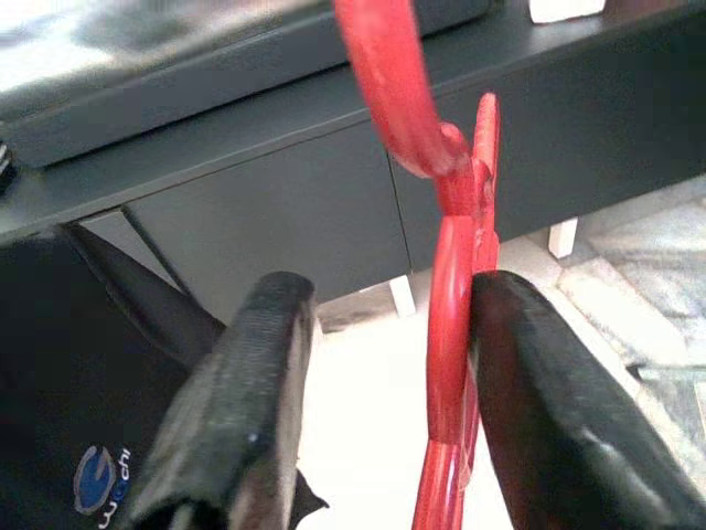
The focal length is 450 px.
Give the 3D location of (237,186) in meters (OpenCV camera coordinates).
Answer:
(-0.168, -0.115, 0.636)

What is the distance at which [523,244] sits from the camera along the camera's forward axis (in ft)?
3.621

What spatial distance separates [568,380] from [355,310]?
104.9 centimetres

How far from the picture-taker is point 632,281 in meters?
0.949

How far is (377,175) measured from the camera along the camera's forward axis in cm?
67.2

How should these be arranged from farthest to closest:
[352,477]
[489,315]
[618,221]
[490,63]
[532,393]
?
[618,221], [352,477], [490,63], [489,315], [532,393]

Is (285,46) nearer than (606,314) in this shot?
Yes

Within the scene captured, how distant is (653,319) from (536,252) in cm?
28.5

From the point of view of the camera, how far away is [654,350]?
32.85 inches

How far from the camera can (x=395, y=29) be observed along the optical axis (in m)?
0.053

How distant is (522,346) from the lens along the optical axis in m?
0.071

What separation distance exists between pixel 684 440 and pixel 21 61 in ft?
3.870

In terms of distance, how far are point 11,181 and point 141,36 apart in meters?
0.332

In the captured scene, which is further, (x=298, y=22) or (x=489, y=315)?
(x=298, y=22)

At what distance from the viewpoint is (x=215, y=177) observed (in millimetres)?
620

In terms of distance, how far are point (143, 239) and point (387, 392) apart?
1.815 ft

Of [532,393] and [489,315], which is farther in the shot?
[489,315]

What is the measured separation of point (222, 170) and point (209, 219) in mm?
85

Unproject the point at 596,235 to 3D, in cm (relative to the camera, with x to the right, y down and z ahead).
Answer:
(57.3, -7.4, 106.1)

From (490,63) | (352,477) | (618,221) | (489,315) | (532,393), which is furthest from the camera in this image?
(618,221)

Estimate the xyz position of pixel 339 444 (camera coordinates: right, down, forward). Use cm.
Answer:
(-3.3, 34.9, 88.0)

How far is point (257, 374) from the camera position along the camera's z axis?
6.1cm

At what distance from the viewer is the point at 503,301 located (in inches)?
3.35
